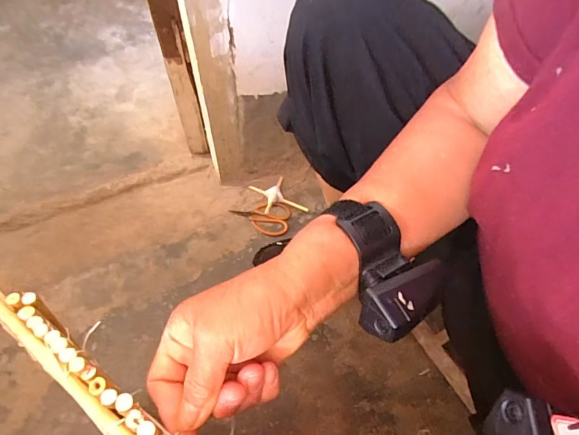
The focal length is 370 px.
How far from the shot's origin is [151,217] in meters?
0.774

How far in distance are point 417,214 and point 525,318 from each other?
0.096 meters

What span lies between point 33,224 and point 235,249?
41.0 cm

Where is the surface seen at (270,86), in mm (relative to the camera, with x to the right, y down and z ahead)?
(-34, -221, 638)

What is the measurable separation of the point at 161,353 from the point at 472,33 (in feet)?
2.640

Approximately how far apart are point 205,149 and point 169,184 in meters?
0.108

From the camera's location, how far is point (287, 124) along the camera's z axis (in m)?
0.433

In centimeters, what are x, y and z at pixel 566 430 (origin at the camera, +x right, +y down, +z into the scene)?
(13.8, 10.7, 18.6)

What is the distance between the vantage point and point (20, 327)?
9.21 inches

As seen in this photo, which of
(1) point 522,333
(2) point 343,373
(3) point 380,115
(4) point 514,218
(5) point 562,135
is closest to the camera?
(5) point 562,135

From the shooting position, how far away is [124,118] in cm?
89.8

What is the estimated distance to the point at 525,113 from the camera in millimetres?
222

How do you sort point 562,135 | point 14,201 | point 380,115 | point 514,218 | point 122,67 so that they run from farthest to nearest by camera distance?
1. point 122,67
2. point 14,201
3. point 380,115
4. point 514,218
5. point 562,135

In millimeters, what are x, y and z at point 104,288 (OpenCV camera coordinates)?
(-340, 130, 674)

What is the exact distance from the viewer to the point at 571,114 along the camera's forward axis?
0.626 ft

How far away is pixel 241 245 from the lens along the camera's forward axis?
0.731 m

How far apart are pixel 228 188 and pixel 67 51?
0.684 metres

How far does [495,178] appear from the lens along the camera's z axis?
237 millimetres

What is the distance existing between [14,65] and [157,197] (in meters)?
0.628

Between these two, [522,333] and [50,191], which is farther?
[50,191]

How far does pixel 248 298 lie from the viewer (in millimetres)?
215

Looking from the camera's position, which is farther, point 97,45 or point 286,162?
point 97,45
